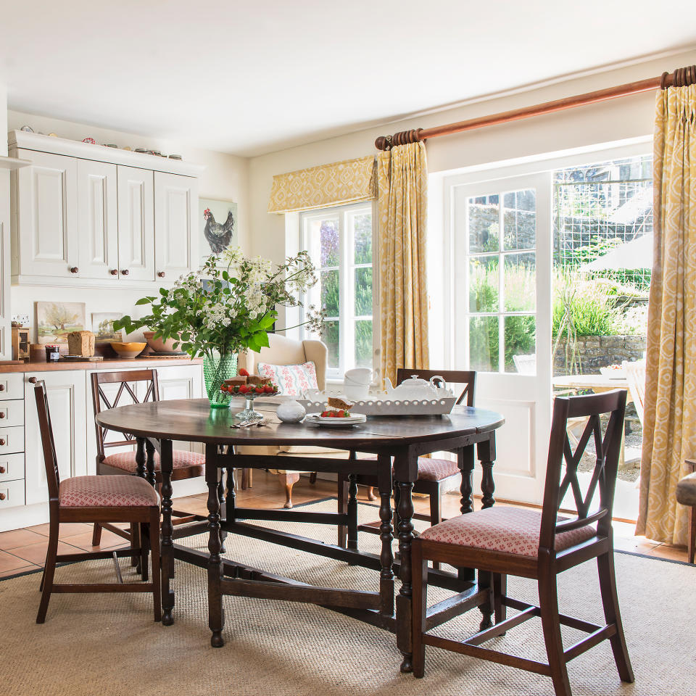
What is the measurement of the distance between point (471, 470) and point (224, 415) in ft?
3.28

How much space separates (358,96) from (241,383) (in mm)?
2348

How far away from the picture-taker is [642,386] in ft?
13.4

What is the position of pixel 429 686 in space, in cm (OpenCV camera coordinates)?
(25, 102, 209)

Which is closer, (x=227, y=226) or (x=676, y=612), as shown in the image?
(x=676, y=612)

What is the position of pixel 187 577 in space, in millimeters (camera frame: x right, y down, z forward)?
(-716, 1024, 3080)

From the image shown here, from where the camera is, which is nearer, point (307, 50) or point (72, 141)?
point (307, 50)

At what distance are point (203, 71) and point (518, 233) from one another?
213 centimetres

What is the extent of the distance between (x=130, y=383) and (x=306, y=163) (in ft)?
7.19

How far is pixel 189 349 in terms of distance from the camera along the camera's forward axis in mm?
2820

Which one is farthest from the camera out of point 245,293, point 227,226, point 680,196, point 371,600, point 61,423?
point 227,226

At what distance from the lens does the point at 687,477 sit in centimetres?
307

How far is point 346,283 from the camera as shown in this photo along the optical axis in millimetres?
5332

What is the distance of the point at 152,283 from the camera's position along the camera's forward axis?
489cm

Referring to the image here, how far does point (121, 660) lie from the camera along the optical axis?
2.27m

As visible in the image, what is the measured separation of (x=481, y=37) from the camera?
339 centimetres

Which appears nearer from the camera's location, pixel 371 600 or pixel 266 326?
pixel 371 600

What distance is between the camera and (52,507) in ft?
8.47

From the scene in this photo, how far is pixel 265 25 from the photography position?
3.25 meters

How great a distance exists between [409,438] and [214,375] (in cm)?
109

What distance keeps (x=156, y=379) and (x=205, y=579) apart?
111 centimetres

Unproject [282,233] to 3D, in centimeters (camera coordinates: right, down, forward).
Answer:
(-53, -93, 562)

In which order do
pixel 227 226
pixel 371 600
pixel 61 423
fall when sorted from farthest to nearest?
pixel 227 226 → pixel 61 423 → pixel 371 600
